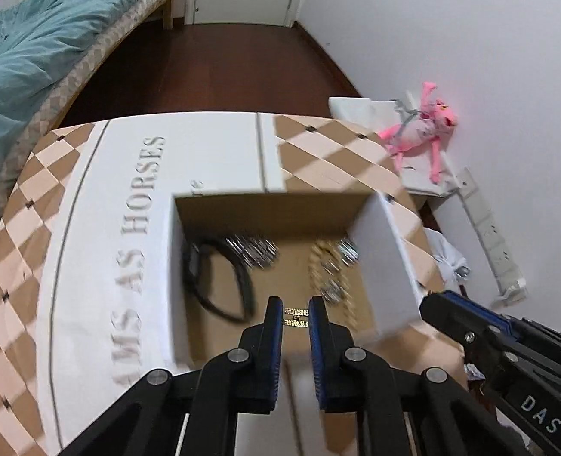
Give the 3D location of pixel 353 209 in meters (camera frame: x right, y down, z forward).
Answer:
(0.068, -0.018, 0.239)

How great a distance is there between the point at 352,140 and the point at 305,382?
32.5cm

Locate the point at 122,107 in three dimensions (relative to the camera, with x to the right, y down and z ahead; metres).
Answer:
(-0.726, -0.553, 0.960)

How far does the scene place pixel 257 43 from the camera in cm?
152.7

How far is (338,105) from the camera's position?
848 mm

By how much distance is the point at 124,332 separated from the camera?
185 mm

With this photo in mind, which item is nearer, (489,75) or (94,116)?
(489,75)

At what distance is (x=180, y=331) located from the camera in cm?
16.4

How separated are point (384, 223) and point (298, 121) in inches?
8.80

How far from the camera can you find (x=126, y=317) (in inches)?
7.57

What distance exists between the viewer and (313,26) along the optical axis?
1.538m

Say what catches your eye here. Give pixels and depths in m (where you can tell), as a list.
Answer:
- pink plush toy [421, 128]: 0.709 m
- teal duvet [29, 55]
- black band [223, 287]
- open white cardboard box [391, 261]: 0.207 m
- large checkered carton [90, 244]: 0.216 m
- silver chain [253, 251]

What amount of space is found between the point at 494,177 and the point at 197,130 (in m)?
0.758

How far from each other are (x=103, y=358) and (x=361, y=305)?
0.801 feet

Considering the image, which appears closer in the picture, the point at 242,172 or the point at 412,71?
the point at 242,172

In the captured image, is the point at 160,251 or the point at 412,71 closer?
the point at 160,251

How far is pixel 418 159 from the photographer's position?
78.3 centimetres

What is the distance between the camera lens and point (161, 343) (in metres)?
0.189
